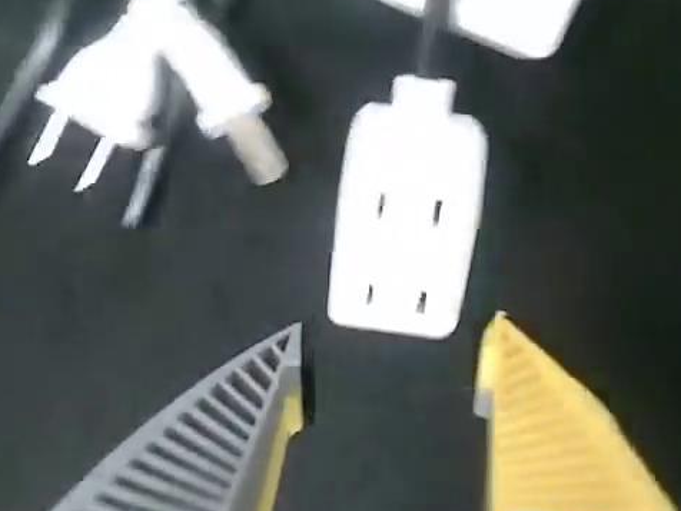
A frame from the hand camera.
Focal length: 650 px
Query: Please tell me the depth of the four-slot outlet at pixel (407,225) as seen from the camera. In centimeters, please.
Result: Its depth is about 13.6cm.
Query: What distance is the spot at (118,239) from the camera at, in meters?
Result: Roughly 0.166m.
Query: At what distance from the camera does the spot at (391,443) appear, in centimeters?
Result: Roughly 17.5cm.
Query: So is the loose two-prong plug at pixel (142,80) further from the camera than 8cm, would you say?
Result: yes
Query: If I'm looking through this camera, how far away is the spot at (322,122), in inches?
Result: Around 6.1in.
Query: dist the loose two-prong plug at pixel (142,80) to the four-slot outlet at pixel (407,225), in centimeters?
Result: Looks like 6.9cm.
